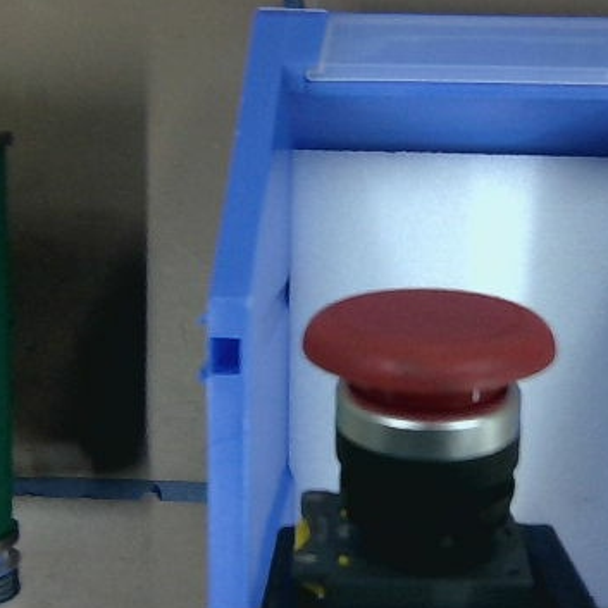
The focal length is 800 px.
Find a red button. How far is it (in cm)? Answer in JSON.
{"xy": [412, 350], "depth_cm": 12.5}
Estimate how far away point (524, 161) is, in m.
0.320
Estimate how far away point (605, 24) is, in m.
0.298
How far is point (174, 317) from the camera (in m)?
0.362
